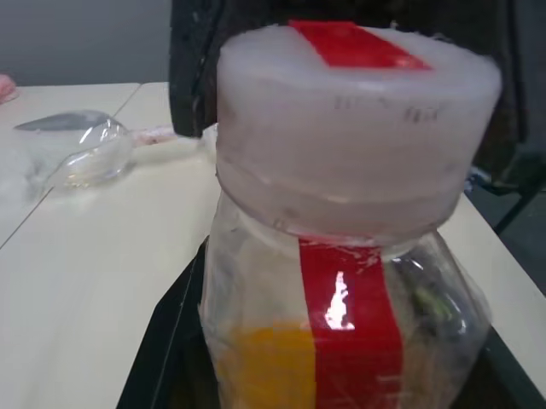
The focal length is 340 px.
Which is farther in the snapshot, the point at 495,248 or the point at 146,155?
the point at 146,155

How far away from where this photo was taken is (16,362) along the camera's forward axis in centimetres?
19.4

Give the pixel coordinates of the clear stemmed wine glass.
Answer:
(86, 157)

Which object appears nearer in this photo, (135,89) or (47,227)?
(47,227)

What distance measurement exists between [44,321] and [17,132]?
0.667ft

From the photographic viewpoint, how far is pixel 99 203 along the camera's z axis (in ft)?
1.04

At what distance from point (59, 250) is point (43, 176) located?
0.403 feet

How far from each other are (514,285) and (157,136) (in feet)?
1.12

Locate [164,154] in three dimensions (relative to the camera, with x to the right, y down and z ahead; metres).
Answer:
(-0.126, -0.061, 0.384)

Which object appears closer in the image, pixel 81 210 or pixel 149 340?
pixel 149 340

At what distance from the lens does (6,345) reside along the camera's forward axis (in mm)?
203

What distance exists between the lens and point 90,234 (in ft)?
0.93

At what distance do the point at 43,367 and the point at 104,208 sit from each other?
6.00 inches

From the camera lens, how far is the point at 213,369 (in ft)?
0.21

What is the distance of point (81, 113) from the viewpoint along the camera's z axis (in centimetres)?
33.3

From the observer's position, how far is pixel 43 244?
10.83 inches

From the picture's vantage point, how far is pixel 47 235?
284mm

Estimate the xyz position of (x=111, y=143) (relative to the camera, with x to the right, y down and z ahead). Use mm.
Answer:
(-165, -65, 339)
